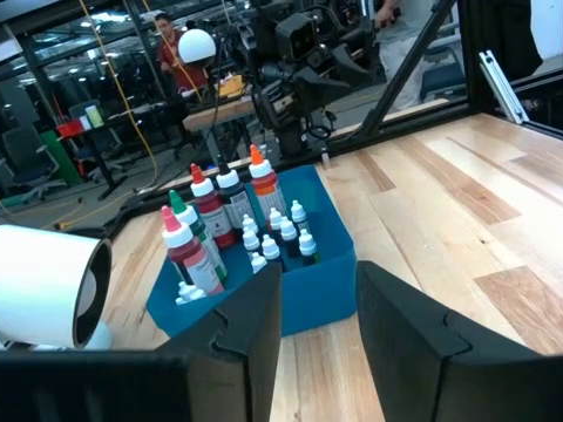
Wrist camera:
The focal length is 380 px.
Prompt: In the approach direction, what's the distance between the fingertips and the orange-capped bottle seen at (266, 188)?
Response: 0.365 m

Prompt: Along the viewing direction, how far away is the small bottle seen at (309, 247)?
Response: 0.400 m

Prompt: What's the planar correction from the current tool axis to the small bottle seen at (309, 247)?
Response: 0.012 m to the right, 0.114 m down

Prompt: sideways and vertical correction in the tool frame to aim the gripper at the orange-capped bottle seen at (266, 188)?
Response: 0.037 m to the left, 0.077 m down

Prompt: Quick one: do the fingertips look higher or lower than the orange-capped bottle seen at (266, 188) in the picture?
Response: lower

